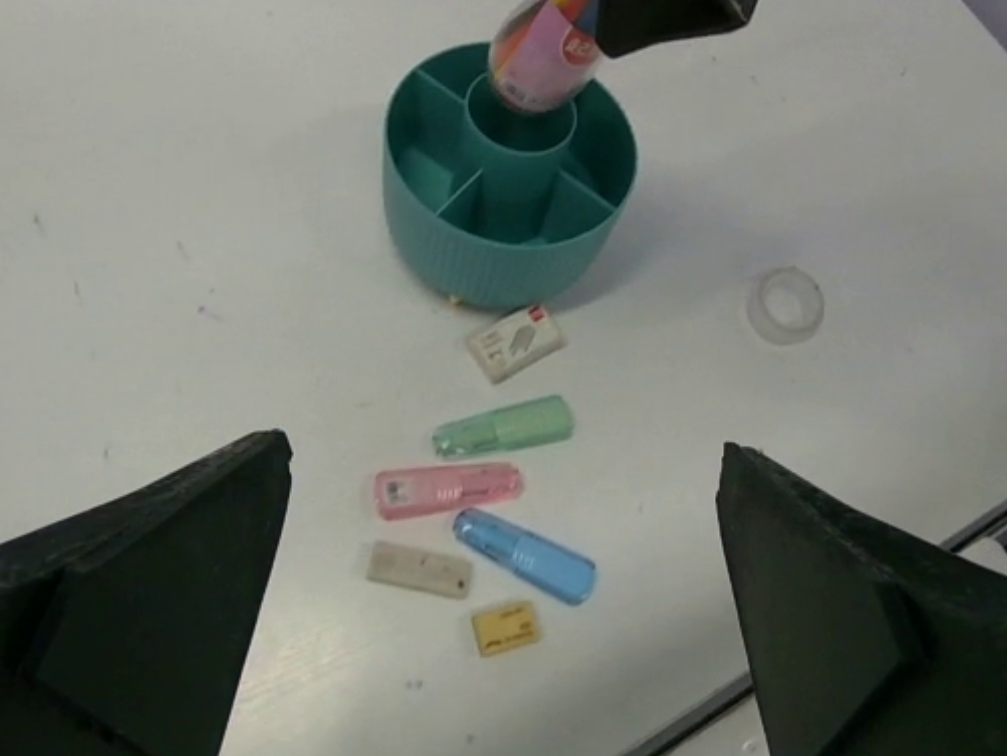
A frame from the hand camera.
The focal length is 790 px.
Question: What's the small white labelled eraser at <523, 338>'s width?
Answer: 33 mm

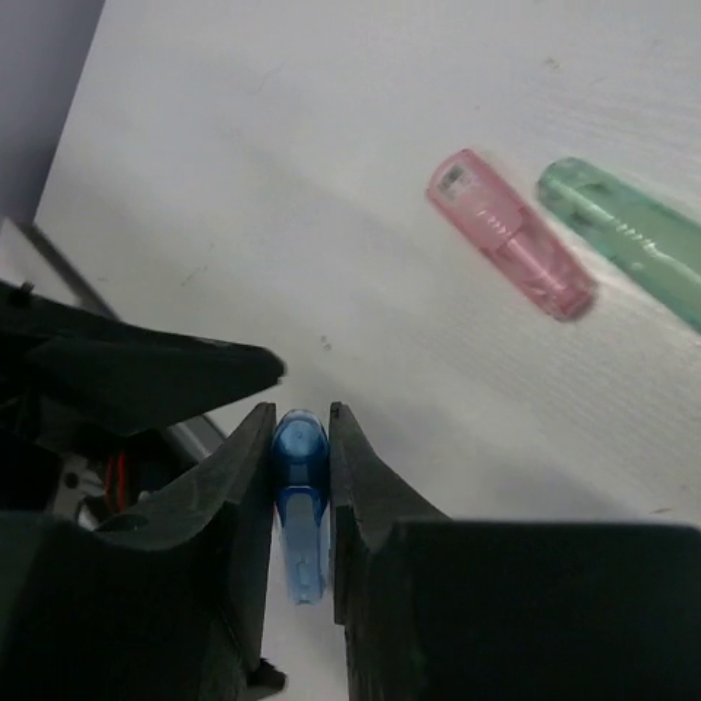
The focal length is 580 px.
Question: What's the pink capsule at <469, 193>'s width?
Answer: 24 mm

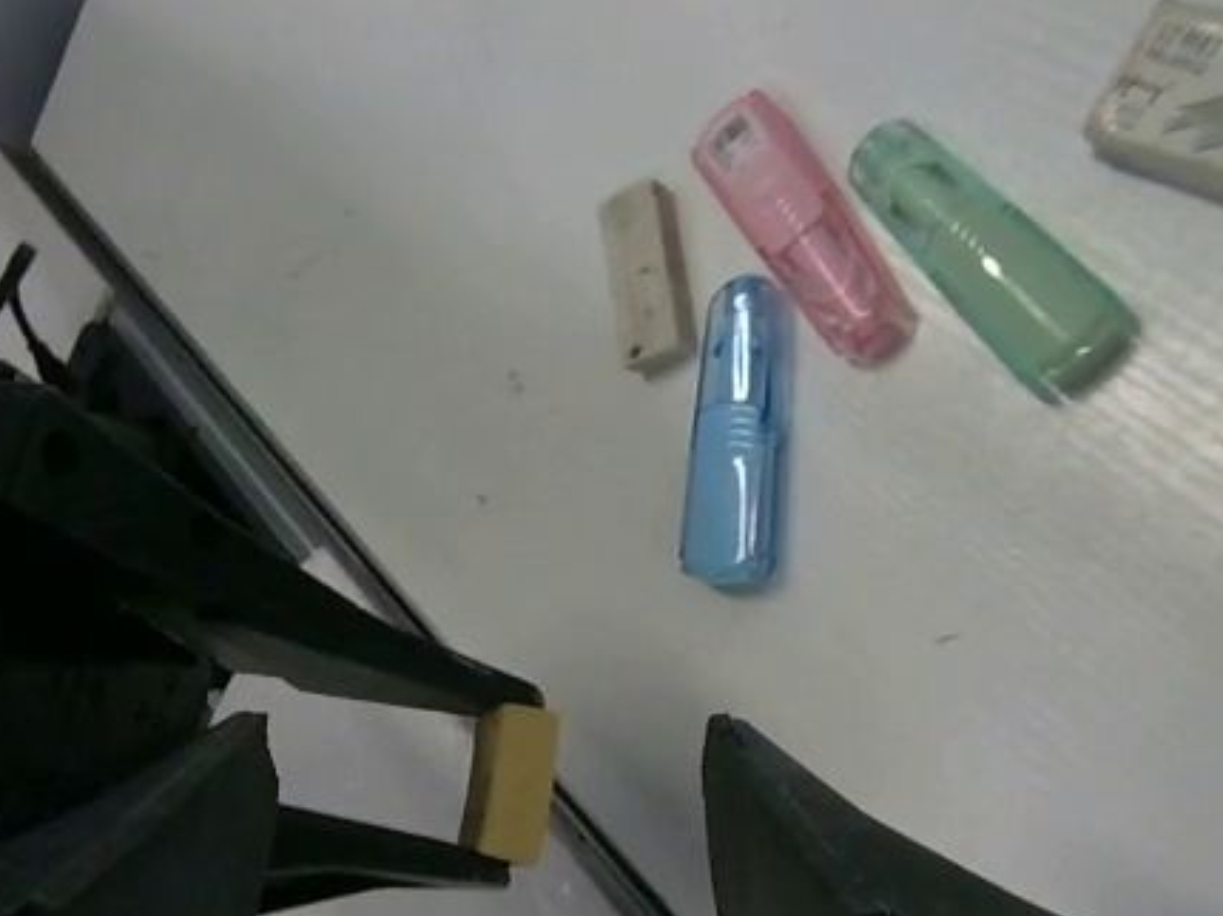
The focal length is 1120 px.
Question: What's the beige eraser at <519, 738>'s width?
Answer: 17 mm

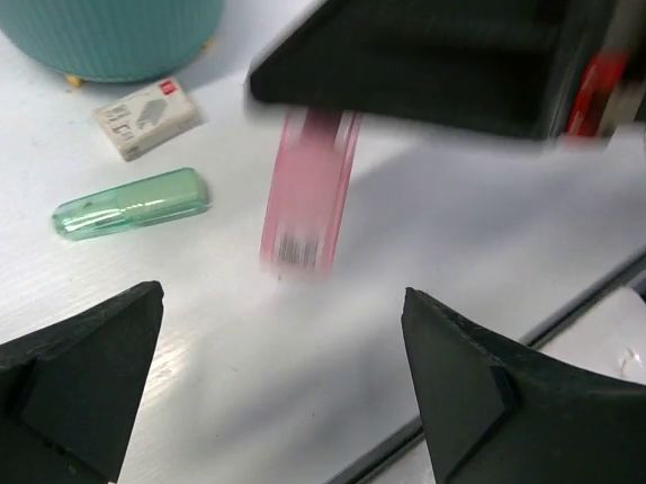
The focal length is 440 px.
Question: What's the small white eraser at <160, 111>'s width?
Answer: 33 mm

